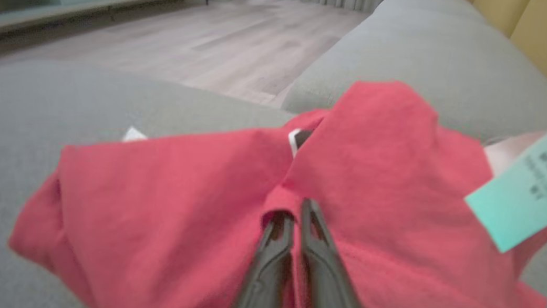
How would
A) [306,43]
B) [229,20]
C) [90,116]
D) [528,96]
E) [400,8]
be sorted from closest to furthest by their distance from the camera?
[90,116], [528,96], [400,8], [306,43], [229,20]

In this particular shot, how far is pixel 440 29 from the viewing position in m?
0.779

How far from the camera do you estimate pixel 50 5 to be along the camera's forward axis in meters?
1.685

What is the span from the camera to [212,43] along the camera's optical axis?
70.88 inches

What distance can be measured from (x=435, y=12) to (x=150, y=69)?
1.333 meters

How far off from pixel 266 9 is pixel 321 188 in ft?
9.965

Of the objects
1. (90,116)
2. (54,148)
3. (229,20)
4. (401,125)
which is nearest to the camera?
(401,125)

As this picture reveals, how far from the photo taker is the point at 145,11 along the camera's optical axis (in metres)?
2.452

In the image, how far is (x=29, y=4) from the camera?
66.08 inches

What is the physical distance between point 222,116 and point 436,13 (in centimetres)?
117.9

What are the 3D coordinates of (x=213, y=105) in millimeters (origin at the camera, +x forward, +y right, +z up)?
(327, -72, 57)

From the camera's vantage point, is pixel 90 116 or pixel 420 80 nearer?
pixel 90 116

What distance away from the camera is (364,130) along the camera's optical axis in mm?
105

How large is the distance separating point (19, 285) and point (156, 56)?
162.1cm

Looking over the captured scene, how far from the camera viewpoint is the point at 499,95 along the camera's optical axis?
1.385 ft

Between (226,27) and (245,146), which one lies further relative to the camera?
(226,27)

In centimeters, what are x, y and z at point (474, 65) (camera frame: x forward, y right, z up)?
(52.4, 41.7, 18.5)

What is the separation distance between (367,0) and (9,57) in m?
3.128

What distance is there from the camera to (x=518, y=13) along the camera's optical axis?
1049 mm

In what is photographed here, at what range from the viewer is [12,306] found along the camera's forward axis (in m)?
0.126

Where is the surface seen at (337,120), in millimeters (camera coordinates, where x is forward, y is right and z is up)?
(110, 27, 14)

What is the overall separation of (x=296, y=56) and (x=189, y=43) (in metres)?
0.683
